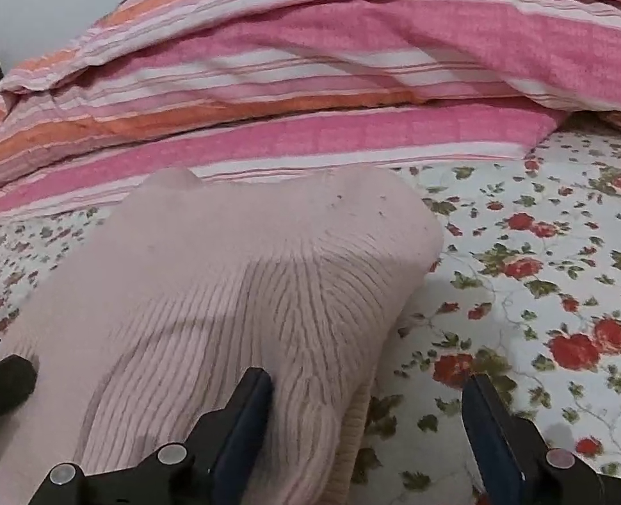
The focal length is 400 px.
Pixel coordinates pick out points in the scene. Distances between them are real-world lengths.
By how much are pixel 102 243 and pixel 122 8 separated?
1.243ft

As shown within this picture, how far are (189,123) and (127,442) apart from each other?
1.244ft

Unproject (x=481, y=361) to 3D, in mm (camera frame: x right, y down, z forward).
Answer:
(69, 44, 145)

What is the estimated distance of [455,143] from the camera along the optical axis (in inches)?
11.58

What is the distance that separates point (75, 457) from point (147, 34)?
40.7cm

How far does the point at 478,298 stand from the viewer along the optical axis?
0.574 ft

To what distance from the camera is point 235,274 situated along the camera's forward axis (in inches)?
6.16

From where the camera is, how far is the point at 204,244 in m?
0.189

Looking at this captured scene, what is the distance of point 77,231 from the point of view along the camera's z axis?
361 millimetres

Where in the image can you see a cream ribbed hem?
(349, 458)

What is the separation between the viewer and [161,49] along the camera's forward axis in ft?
1.213

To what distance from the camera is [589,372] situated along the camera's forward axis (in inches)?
4.86

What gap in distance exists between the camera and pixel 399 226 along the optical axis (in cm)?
15.9

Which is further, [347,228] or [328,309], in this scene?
[347,228]

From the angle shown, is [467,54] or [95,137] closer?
[467,54]

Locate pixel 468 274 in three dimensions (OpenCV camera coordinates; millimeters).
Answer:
(80, 11, 190)

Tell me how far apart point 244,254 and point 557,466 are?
0.140 m

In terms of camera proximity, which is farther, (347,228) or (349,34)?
(349,34)
